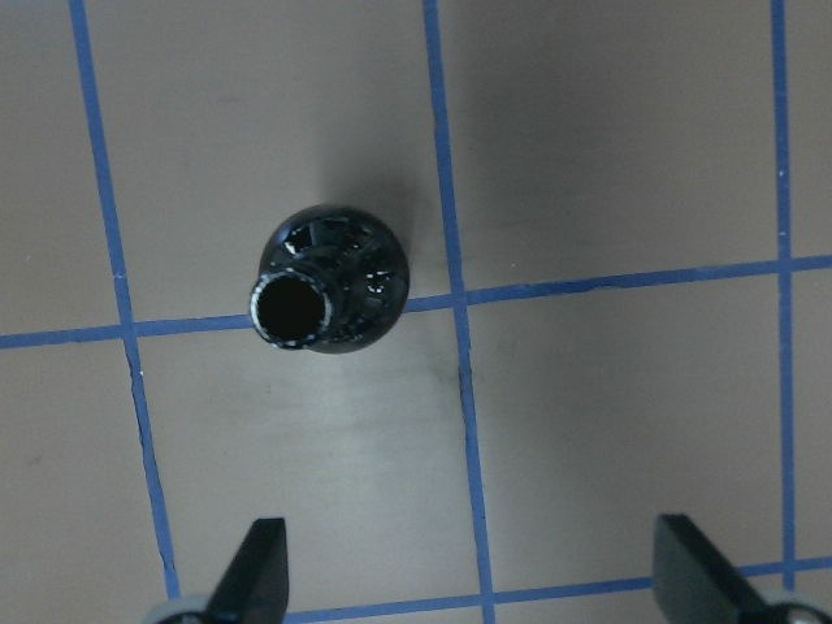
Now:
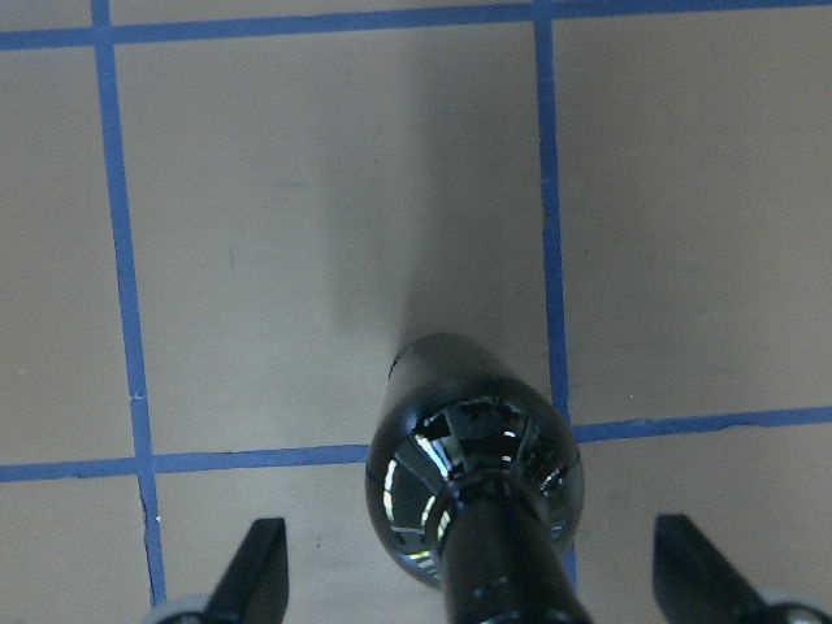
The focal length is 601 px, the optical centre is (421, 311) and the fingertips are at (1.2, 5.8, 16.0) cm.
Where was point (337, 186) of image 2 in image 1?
[267, 99]
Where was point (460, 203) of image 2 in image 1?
[366, 111]
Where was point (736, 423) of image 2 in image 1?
[600, 285]
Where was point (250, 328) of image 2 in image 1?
[204, 218]
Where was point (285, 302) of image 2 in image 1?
[231, 195]
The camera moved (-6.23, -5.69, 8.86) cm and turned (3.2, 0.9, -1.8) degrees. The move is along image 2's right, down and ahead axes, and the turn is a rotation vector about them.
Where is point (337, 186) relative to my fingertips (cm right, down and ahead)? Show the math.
Match in image 1: (267, 99)
Lens distortion: small
With the camera's turn undone = (267, 99) rotated by (-3.2, -0.9, 1.8) degrees = (266, 131)
Disparity in x = 266 - 337 = -71 px
Pixels from centre = 266 - 421 = -155 px
Depth = (focal length × move right - pixels from centre × move ahead) / disparity = (601 × (-6.23) - (-155) × 8.86) / (-71) = (-3744.23 - (-1373.3)) / (-71) = -2370.93 / (-71) = 33.4 cm
Right of the camera = (x - centre x) × depth / focal length = (337 - 421) × 33.4 / 601 = -4.7 cm
Down from the camera = (y - centre y) × depth / focal length = (186 - 311) × 33.4 / 601 = -6.9 cm
Offset = (right, down, depth) - fingertips = (-4.7, -6.9, 33.4) - (1.2, 5.8, 16.0) = (-5.9, -12.7, 17.4) cm
Is that point where the fingertips would close? no
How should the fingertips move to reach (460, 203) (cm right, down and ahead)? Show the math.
Match in image 1: (366, 111)
Lens distortion: small
With the camera's turn undone = (366, 111) rotated by (-3.2, -0.9, 1.8) degrees = (363, 146)
Disparity in x = 363 - 460 = -97 px
Pixels from centre = 363 - 421 = -58 px
Depth = (focal length × move right - pixels from centre × move ahead) / disparity = (601 × (-6.23) - (-58) × 8.86) / (-97) = (-3744.23 - (-513.88)) / (-97) = -3230.35 / (-97) = 33.3 cm
Right of the camera = (x - centre x) × depth / focal length = (460 - 421) × 33.3 / 601 = 2.2 cm
Down from the camera = (y - centre y) × depth / focal length = (203 - 311) × 33.3 / 601 = -6.0 cm
Offset = (right, down, depth) - fingertips = (2.2, -6.0, 33.3) - (1.2, 5.8, 16.0) = (1.0, -11.8, 17.3) cm
Is that point where the fingertips would close? no
